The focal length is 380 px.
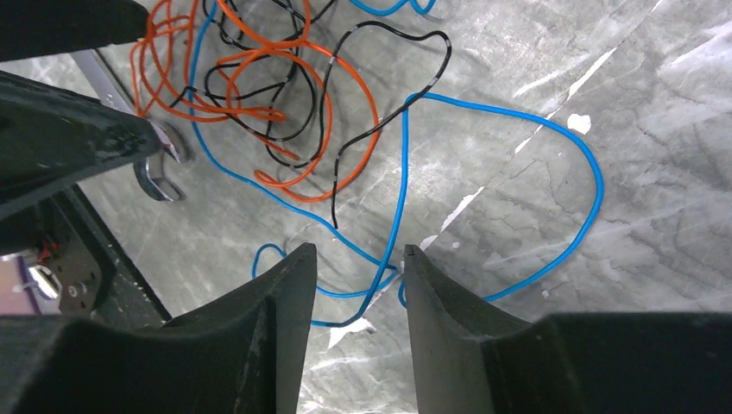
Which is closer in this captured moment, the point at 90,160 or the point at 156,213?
the point at 90,160

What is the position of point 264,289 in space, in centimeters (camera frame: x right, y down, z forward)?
(-2.8, 2.1, 9.5)

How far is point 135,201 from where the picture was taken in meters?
0.26

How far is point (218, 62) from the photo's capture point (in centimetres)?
19.2

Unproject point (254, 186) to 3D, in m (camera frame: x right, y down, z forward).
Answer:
(-0.063, -0.010, 0.198)

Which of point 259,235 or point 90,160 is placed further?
point 259,235

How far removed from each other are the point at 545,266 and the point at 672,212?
0.04m

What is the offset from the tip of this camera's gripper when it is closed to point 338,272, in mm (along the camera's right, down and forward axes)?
(-11, 14, 31)

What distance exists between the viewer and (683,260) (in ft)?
0.37

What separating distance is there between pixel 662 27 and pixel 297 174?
14.6 centimetres

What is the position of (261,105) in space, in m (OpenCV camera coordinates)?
(-0.055, -0.049, 0.185)

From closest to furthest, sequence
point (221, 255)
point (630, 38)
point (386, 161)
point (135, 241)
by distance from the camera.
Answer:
point (630, 38)
point (386, 161)
point (221, 255)
point (135, 241)

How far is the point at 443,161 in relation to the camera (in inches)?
5.70

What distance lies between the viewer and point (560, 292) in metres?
0.13

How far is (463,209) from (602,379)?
11.6 cm

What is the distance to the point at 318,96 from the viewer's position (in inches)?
6.59

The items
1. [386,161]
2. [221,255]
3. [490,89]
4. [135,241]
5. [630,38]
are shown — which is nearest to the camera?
[630,38]

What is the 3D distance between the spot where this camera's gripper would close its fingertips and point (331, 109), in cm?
6.3

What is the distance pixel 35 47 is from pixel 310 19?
11.5 centimetres

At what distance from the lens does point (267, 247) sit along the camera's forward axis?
20.2cm

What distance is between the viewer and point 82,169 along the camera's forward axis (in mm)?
113

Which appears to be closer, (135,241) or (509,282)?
(509,282)

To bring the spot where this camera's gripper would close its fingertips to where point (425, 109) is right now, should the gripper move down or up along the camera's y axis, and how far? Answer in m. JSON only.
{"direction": "up", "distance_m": 0.056}

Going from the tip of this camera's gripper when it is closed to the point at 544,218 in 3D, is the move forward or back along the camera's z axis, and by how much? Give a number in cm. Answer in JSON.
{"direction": "back", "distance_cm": 1.9}

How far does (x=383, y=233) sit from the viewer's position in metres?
0.16

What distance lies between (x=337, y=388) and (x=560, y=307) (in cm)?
12.1

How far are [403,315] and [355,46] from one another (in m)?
0.12
